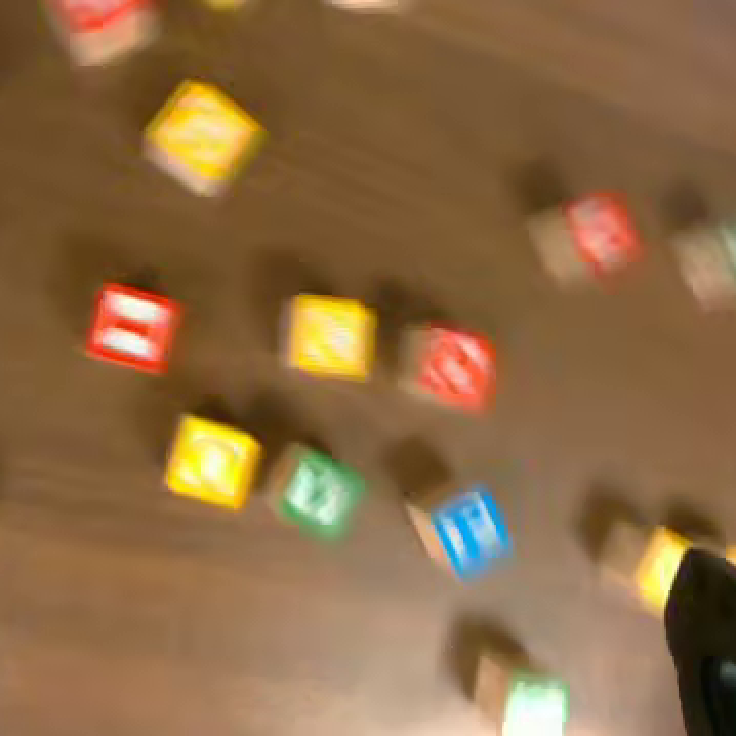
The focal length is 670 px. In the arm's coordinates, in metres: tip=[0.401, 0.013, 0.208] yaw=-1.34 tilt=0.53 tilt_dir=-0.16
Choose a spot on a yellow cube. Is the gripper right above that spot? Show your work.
Yellow cube: pixel (214, 450)
Where the gripper would land: (199, 462)
Offset right in the image ~ 0.005 m
Offset up in the image ~ 0.005 m
Image right, in the arm's axes = (cos(yaw), sin(yaw)) = (cos(-1.34), sin(-1.34)) = (0.229, -0.973)
Image up, in the arm's axes = (-sin(yaw), cos(yaw)) = (0.973, 0.229)
Move = offset right * image right + offset up * image up = 0.005 * (0.229, -0.973) + 0.005 * (0.973, 0.229) = (0.006, -0.004) m
New position = tip + move = (0.401, 0.013) + (0.006, -0.004) = (0.407, 0.009) m
Length of the move = sqrt(0.006**2 + (-0.004)**2) = 0.007 m
Lined up (within 0.02 m)? 0.007 < 0.02, so yes
